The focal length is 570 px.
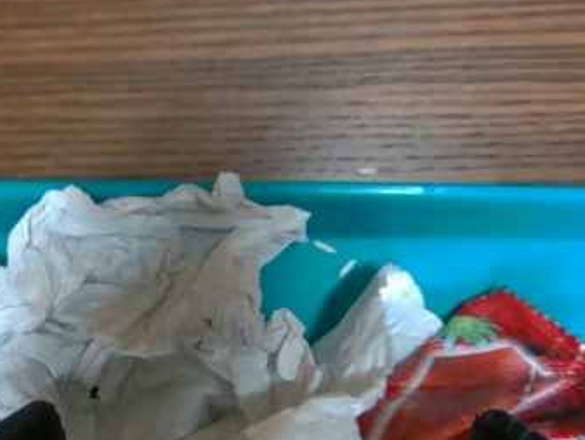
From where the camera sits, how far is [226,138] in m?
0.16

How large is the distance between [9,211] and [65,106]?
35mm

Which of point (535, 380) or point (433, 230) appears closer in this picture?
point (535, 380)

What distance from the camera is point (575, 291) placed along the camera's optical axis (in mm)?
165

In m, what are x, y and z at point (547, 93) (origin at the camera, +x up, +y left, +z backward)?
(0.037, -0.075, -0.171)

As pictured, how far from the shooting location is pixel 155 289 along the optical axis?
0.14m

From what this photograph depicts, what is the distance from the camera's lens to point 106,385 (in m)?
0.15

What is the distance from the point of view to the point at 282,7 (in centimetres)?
16.6

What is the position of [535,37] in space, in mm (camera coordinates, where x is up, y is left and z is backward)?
(54, -72, -171)

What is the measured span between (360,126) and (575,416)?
3.69 inches

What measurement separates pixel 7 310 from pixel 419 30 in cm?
13.9

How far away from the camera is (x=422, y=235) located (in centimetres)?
16.3

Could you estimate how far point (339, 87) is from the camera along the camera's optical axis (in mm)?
167

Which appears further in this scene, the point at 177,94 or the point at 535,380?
the point at 177,94

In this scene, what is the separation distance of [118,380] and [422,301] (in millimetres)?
86

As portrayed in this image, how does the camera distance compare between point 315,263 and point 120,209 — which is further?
point 315,263

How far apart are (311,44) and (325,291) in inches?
2.83

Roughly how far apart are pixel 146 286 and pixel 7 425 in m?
0.06

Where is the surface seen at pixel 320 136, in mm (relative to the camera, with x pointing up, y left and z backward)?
(24, -8, -166)

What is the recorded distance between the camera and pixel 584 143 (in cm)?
17.1

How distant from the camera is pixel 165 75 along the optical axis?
164 millimetres
